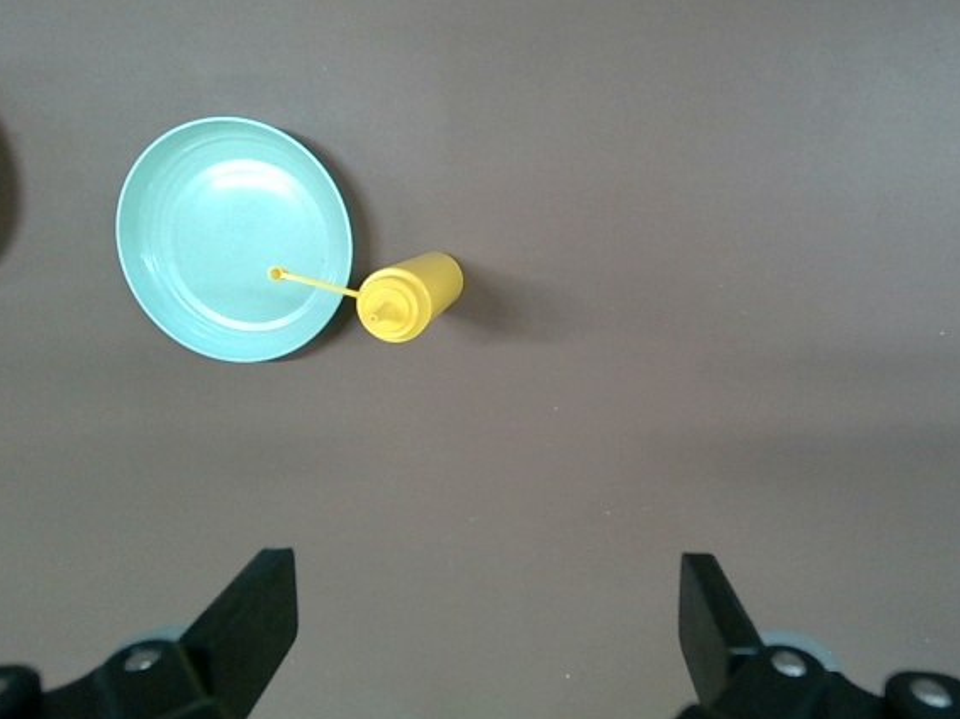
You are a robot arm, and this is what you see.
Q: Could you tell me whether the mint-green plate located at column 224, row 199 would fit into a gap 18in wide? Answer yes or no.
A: Yes
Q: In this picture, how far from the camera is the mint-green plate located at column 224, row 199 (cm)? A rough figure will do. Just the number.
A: 54
